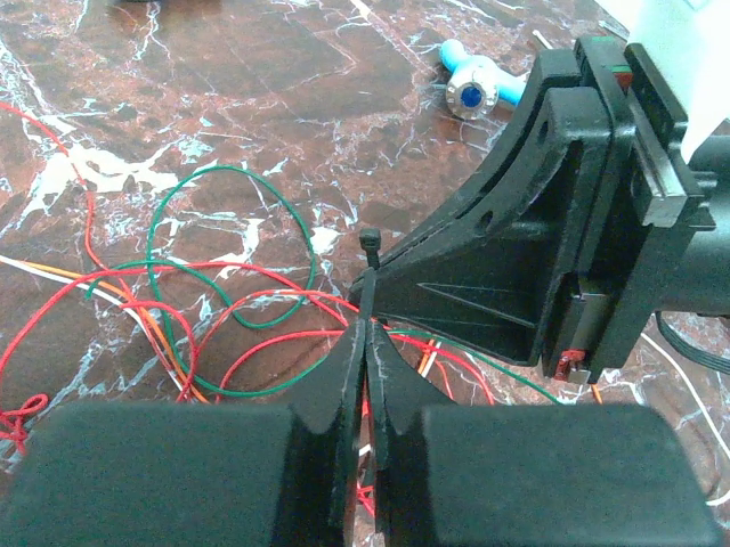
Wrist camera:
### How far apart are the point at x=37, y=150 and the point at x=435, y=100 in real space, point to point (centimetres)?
I get 26.4 centimeters.

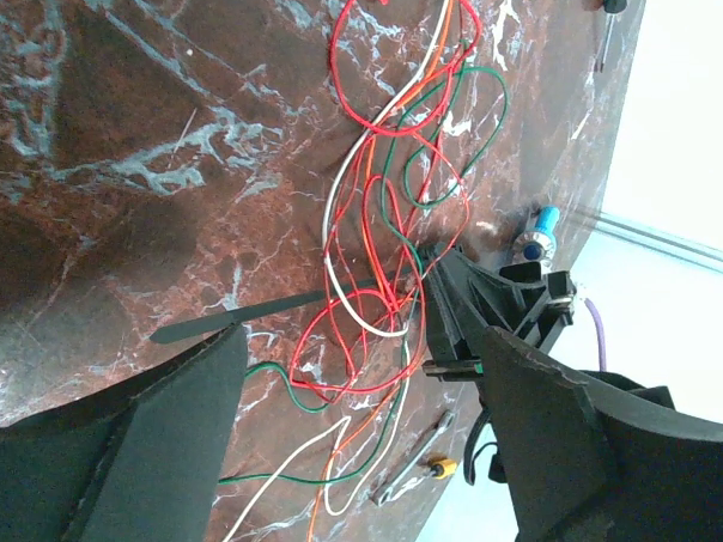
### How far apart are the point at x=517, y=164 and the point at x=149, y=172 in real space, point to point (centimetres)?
I get 31.4 centimeters.

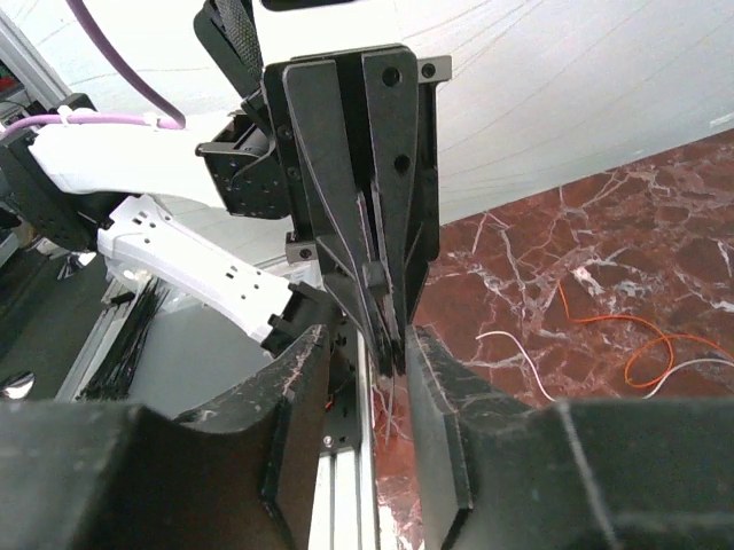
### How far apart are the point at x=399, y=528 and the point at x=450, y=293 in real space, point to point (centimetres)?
I get 30.2 centimeters.

